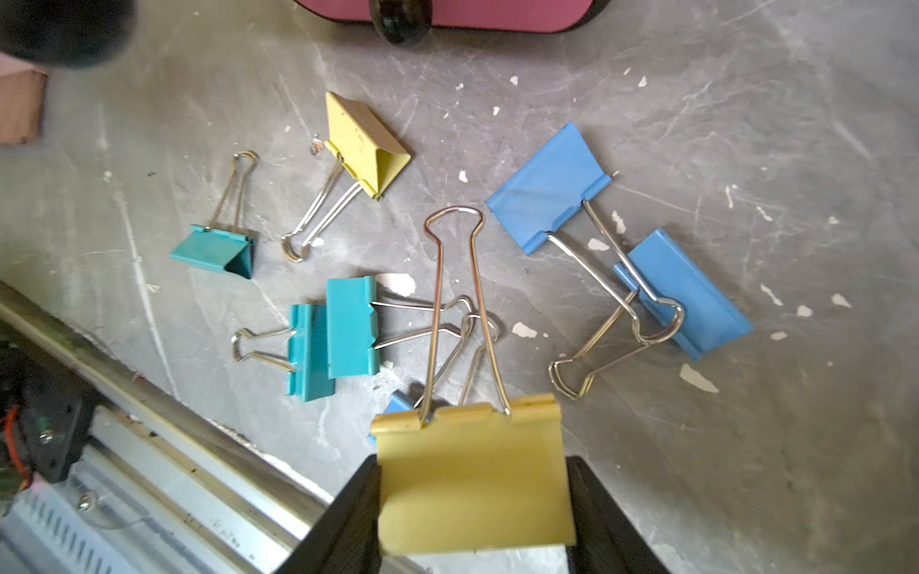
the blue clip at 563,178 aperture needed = 32mm
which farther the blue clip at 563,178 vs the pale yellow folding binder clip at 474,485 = the blue clip
